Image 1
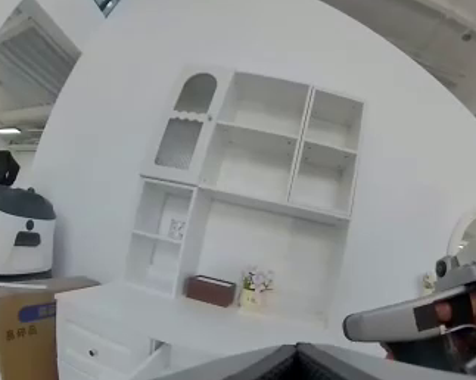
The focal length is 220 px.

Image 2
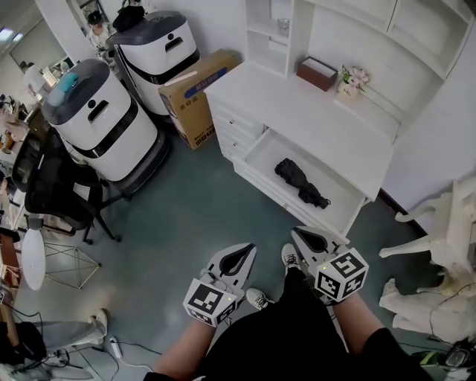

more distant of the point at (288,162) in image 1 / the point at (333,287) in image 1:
point at (288,162) in image 1
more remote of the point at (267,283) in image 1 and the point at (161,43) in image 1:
point at (161,43) in image 1
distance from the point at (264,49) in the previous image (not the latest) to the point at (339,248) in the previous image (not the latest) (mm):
1421
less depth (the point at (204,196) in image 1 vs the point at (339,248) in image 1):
point at (339,248) in image 1
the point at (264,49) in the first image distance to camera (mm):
1486
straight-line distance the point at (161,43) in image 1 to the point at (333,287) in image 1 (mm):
2084
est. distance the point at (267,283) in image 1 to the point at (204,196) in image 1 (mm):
522
